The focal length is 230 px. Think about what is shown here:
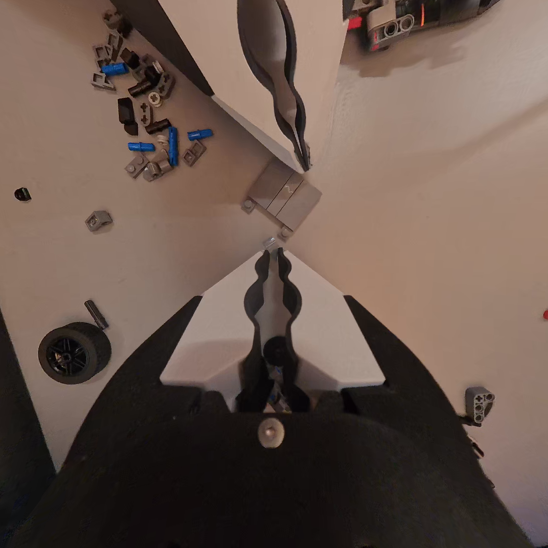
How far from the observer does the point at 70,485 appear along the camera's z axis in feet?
0.147

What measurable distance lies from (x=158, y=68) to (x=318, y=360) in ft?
0.640

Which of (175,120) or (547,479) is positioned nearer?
(175,120)

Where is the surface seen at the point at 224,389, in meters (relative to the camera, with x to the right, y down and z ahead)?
(-0.014, 0.034, 0.067)

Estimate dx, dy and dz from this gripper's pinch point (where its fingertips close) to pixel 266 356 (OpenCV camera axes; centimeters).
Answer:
(-0.6, 7.7, 2.1)

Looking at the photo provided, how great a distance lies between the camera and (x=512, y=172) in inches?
6.19

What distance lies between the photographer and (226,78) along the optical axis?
9.4cm

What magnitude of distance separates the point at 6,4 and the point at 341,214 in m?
0.256

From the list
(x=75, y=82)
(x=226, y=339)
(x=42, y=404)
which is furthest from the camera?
(x=42, y=404)

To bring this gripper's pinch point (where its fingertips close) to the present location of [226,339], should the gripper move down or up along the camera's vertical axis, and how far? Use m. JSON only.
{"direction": "down", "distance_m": 0.036}

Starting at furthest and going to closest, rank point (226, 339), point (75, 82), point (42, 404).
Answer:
point (42, 404) → point (75, 82) → point (226, 339)

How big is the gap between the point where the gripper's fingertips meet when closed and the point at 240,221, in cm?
3.5

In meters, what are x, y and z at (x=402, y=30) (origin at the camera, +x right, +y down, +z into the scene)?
(0.073, -0.138, 0.130)

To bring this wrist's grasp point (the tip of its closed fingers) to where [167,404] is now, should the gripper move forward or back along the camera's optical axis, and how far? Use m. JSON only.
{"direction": "back", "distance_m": 0.095}

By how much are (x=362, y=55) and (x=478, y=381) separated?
0.809 feet

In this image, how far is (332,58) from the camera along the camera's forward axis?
93 millimetres

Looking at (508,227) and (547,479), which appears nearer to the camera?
(508,227)

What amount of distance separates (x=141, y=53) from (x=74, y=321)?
7.59 inches

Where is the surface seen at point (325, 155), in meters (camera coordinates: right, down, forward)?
(0.035, -0.081, 0.158)

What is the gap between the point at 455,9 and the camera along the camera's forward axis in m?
0.139

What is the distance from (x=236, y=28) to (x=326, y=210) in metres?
0.104

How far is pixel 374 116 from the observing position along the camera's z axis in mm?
154

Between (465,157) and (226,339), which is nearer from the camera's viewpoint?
(226,339)

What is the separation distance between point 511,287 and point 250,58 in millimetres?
219

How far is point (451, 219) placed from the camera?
162 millimetres

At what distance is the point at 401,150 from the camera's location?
157 mm

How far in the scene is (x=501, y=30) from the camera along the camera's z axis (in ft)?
0.481
